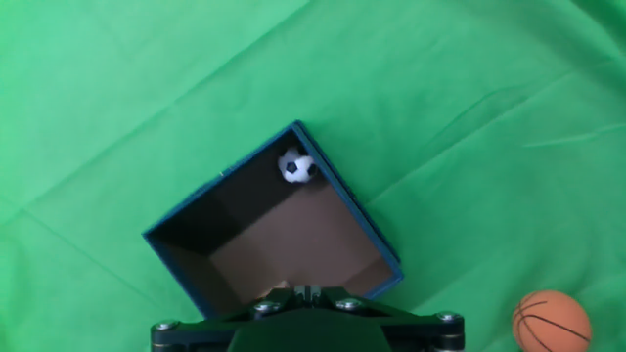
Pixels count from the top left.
**Question:** Report the depth value at the tiny black-and-white soccer ball @ (296, 167). [centimetres] Tell me briefly.
**Answer:** Depth: 36.8 centimetres.

**Question:** what is distance of point (191, 104) to the camera
[centimetres] Tell me briefly.
**Answer:** 40.8 centimetres from the camera.

**Question:** So how far away from us is point (524, 216) in this picture, in centimetres? Tell me briefly.
**Answer:** About 40.1 centimetres.

**Question:** Distance, the tiny black-and-white soccer ball @ (296, 167) to point (296, 42), in centimetres? Tell me briefly.
**Answer:** Around 11.7 centimetres.

